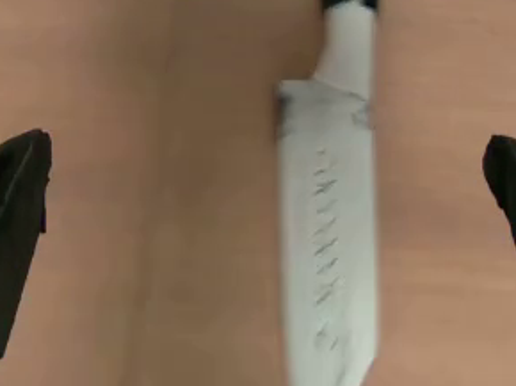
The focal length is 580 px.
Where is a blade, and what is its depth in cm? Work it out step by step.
Position in the image: (328, 216)
Opposite edges: (279, 154), (372, 155)
Size in pixels = √((372 - 279)² + (155 - 154)²) = 93 px
Actual size ≈ 4.6 cm
Depth = focal length · actual size / size in pixels = 580 · 4.6 / 93 = 28.7 cm
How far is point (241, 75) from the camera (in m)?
0.297
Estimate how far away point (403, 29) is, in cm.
30.3
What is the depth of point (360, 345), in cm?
26.7
